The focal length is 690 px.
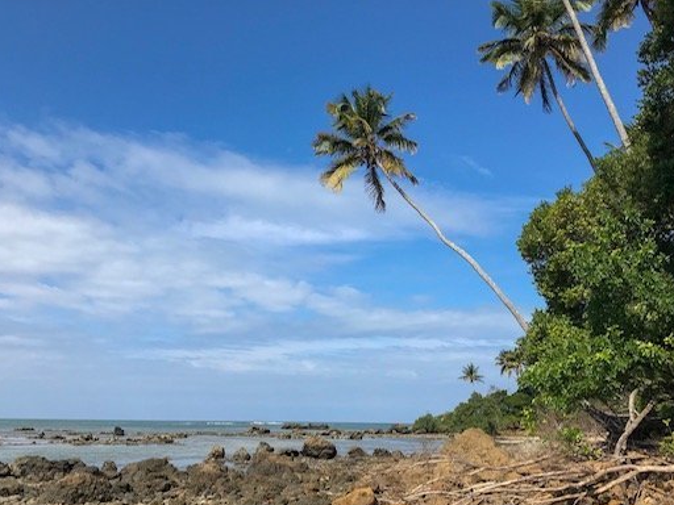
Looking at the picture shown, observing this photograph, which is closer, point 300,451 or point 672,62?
point 672,62

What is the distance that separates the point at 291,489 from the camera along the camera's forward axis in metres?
20.6

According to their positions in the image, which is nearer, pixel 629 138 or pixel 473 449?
pixel 629 138

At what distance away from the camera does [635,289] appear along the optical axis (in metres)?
9.91

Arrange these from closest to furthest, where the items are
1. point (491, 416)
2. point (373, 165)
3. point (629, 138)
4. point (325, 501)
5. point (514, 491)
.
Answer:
point (514, 491) < point (629, 138) < point (325, 501) < point (373, 165) < point (491, 416)

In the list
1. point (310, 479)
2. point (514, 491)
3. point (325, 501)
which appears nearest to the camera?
point (514, 491)

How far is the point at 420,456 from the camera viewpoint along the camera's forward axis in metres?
19.1

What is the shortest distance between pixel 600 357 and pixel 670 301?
1.21 m

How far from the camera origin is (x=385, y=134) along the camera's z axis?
30.3 m

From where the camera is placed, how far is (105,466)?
27.9 metres

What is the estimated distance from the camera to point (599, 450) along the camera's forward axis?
12236mm

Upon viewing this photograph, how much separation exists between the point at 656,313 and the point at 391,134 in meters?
21.6

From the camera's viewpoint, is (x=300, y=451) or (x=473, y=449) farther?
(x=300, y=451)

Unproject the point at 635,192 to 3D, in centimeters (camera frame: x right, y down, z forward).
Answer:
(540, -108, 1253)

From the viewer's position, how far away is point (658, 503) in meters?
10.5

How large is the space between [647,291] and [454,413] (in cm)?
5543

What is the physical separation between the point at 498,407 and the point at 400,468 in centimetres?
4120

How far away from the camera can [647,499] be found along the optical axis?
34.8 ft

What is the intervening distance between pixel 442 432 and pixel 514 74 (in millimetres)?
53095

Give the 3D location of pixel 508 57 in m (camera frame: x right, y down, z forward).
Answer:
(7.10, -8.07, 28.69)

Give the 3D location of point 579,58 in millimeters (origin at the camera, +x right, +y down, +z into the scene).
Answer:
(9891, -7899, 28302)

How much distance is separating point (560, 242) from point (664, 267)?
6694 mm

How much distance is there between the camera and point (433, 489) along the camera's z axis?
1308cm
